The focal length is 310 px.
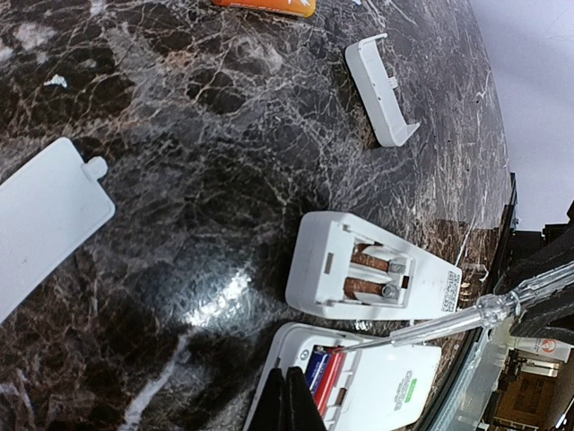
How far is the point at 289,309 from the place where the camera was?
110mm

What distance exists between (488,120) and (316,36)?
0.355 meters

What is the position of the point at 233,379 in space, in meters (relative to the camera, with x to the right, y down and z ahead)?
(-0.016, 0.056, 0.095)

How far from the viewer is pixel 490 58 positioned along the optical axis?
16.21 inches

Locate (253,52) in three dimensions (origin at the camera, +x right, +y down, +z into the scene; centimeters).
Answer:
(-0.9, -5.7, 9.7)

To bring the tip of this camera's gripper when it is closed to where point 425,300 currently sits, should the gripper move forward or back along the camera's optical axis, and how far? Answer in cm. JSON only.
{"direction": "forward", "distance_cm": 5.1}

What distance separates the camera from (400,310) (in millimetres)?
125

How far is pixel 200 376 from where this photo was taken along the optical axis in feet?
0.286

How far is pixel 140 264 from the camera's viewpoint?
0.076 meters

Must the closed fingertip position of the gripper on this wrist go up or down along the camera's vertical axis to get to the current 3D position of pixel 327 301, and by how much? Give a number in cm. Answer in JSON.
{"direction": "up", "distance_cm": 2.7}

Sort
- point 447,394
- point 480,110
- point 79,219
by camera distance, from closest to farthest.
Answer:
point 79,219 < point 447,394 < point 480,110

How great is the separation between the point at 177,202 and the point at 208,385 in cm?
6.0

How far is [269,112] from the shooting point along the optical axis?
10.2cm

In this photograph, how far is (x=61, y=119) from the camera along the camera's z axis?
0.060 meters

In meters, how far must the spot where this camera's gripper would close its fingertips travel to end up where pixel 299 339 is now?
0.015

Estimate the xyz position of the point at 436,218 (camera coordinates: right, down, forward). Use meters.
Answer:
(0.111, 0.001, 0.199)

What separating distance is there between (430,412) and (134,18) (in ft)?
1.180

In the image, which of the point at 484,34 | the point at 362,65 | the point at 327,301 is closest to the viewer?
the point at 327,301

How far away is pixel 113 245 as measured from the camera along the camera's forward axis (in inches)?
2.80

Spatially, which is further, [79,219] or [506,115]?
[506,115]

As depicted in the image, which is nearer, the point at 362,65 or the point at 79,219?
the point at 79,219

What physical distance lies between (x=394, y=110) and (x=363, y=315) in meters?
0.110

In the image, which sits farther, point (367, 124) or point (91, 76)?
point (367, 124)

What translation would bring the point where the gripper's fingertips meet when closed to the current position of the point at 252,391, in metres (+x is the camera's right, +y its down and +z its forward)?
(-0.012, 0.010, 0.008)

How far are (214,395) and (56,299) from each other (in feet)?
0.195

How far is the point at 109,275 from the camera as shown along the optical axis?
70 millimetres

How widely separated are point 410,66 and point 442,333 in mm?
165
